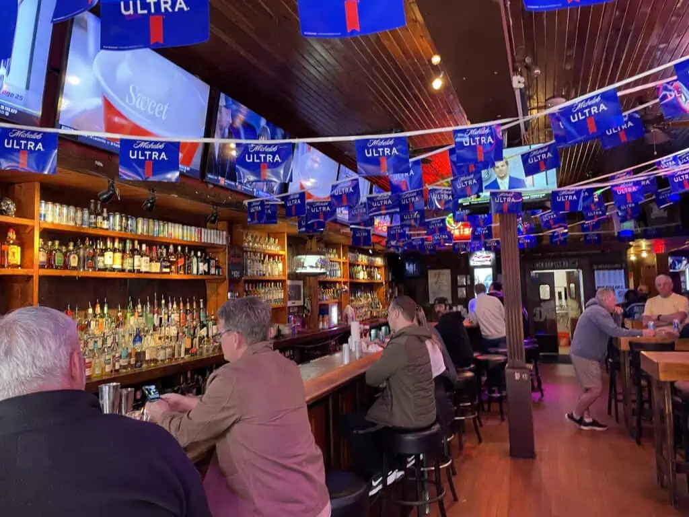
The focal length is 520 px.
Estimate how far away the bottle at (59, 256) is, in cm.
415.8
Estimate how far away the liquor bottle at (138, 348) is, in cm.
416.5
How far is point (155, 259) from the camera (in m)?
5.150
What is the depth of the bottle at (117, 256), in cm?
459.4
